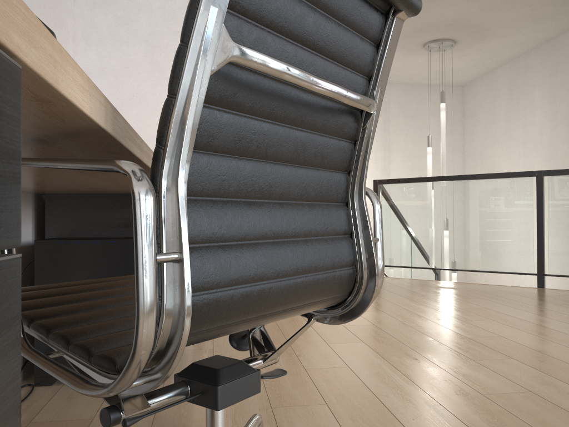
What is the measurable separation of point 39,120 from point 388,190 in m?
4.71

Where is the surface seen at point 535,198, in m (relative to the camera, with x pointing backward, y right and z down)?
(-6.11, 3.11, -0.19)

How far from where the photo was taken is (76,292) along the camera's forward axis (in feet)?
2.87

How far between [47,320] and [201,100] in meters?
0.40

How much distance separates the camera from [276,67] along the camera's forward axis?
1.98 feet

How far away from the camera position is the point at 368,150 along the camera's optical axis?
91 cm

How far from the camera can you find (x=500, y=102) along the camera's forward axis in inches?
269

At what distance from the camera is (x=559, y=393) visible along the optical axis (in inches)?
65.8

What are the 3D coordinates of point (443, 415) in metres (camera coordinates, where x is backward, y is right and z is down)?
(-1.50, 0.48, 0.61)

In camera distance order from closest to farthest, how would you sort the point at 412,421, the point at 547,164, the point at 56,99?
the point at 56,99, the point at 412,421, the point at 547,164

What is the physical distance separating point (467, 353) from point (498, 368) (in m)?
0.22

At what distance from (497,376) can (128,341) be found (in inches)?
64.3

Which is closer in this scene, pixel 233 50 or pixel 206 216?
pixel 233 50

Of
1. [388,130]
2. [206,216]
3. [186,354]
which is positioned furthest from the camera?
[388,130]

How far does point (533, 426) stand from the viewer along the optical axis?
4.63 ft

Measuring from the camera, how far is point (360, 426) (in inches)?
55.8

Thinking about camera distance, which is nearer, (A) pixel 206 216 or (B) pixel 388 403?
(A) pixel 206 216

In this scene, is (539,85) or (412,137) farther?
(412,137)

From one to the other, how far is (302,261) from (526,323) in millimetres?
2465

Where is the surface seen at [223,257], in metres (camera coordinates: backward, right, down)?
(-0.64, -0.08, 0.06)

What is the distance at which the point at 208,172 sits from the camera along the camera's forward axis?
631 millimetres

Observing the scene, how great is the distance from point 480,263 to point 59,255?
149 inches

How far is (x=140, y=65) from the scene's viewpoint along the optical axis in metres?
2.67
